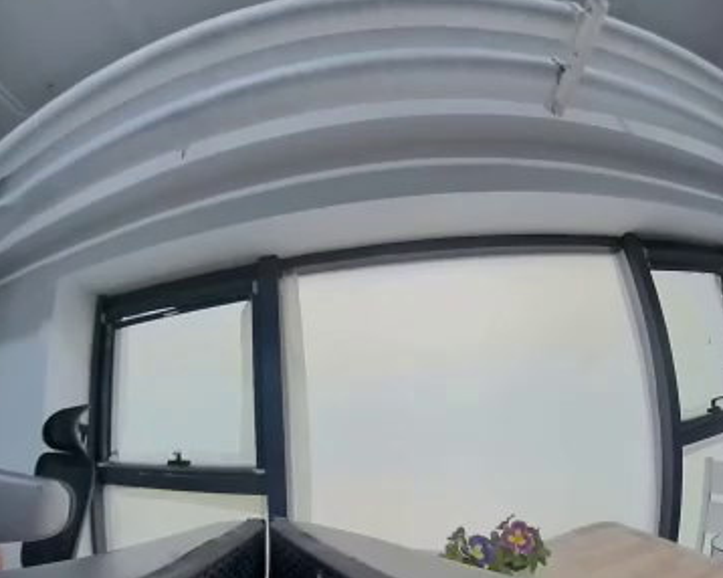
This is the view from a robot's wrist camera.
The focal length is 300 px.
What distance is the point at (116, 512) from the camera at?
Around 80.0cm
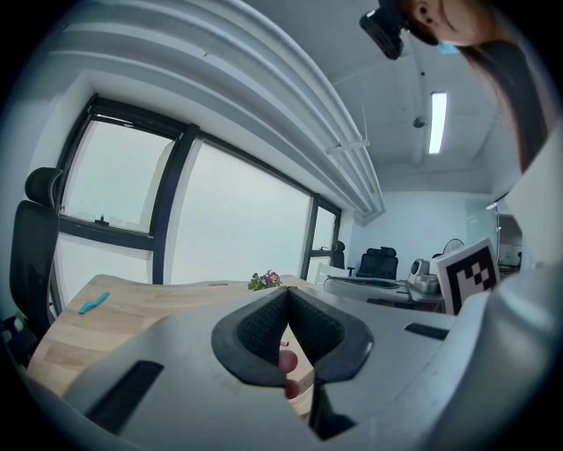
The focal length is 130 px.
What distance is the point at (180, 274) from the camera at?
Around 84.2cm
